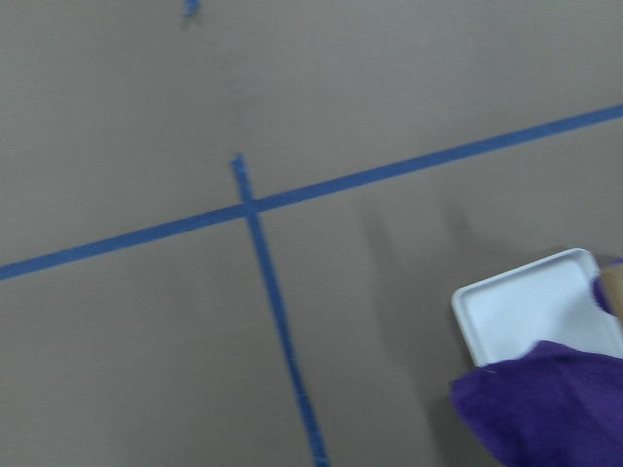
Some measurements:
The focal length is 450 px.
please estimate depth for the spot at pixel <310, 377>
319mm.

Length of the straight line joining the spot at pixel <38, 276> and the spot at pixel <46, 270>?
7mm.

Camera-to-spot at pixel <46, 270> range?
323mm.

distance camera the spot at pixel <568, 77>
351mm.

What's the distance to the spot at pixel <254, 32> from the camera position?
348mm.

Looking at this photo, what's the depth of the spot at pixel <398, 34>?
351mm.

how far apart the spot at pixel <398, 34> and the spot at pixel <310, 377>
268mm.

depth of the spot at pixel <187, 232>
329mm.

